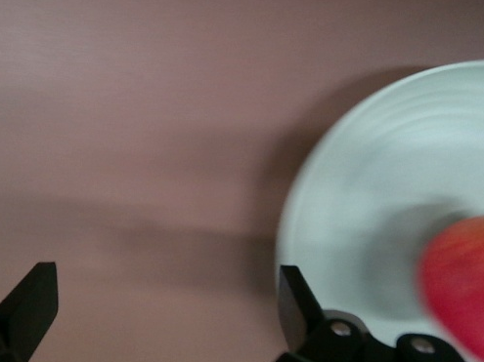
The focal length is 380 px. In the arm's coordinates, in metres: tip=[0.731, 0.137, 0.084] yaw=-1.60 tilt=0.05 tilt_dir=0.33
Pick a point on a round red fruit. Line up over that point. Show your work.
Round red fruit: at (467, 281)
Where the gripper would land: (180, 217)
Gap right in the image: about 0.157 m
Gap up in the image: about -0.022 m
Image right, in the arm's axes = (cos(yaw), sin(yaw)) = (cos(-1.60), sin(-1.60)) = (-0.029, -1.000)
Image up, in the arm's axes = (-sin(yaw), cos(yaw)) = (1.000, -0.029)
Move = gap right * image right + gap up * image up = 0.157 * (-0.029, -1.000) + (-0.022) * (1.000, -0.029) = (-0.027, -0.156) m
Goal = tip + move = (0.731, 0.137) + (-0.027, -0.156) = (0.704, -0.019) m
Distance to move = sqrt((-0.027)^2 + (-0.156)^2) = 0.158 m
Already lined up (within 0.02 m)? 0.158 >= 0.02, so no
